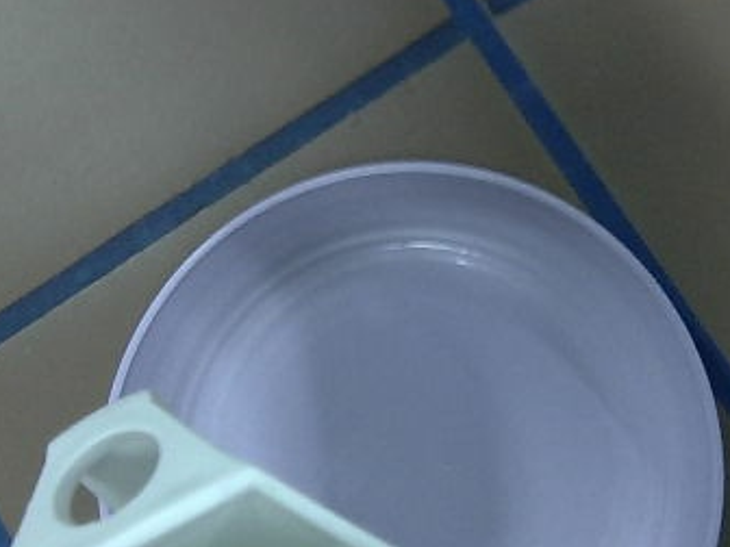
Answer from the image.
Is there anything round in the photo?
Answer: Yes, there is.
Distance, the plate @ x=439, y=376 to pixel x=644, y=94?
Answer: 12 centimeters or so.
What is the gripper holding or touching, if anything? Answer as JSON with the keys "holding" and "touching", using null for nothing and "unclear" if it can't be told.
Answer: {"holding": null, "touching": "unclear"}
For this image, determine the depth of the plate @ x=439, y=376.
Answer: Roughly 34 centimeters.
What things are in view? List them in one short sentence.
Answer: A pale purple plate, a brownish surface with blue lines across it, and a pale green part with a hole in it, probably the gripper's, are in view.
